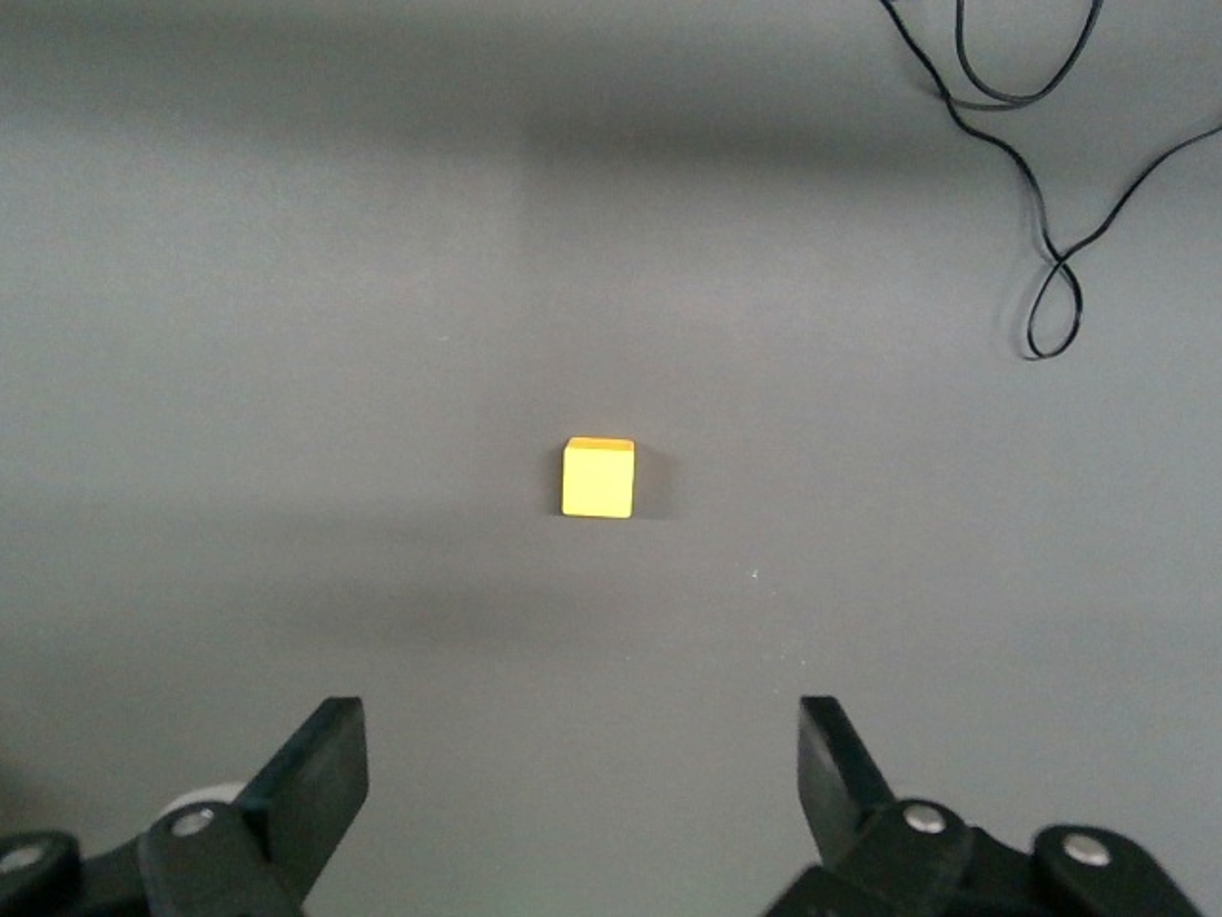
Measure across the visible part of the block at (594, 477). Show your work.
Actual span ≈ 5.5 cm
Opposite edges: (560, 477), (636, 477)
Apparent span = 636 - 560 = 76 px
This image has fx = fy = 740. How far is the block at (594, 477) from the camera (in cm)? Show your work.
Depth = focal length · actual span / apparent span = 740 · 5.5 / 76 = 53.6 cm
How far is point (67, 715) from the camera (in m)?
0.634
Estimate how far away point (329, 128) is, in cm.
54.7
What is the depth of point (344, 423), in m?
0.587
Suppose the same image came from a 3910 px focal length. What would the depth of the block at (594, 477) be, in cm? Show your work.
Depth = focal length · actual span / apparent span = 3910 · 5.5 / 76 = 283.0 cm
